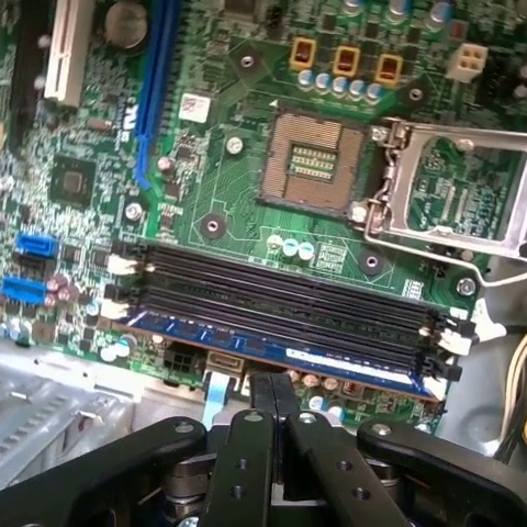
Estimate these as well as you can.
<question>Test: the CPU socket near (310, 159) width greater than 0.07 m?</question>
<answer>nope</answer>
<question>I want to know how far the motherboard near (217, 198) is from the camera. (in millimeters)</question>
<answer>203 mm</answer>
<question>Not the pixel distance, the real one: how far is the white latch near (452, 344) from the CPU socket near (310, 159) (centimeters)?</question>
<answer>10.1 cm</answer>
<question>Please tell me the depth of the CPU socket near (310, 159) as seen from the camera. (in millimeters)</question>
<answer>195 mm</answer>
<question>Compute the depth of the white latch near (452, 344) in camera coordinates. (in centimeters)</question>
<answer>18.4 cm</answer>
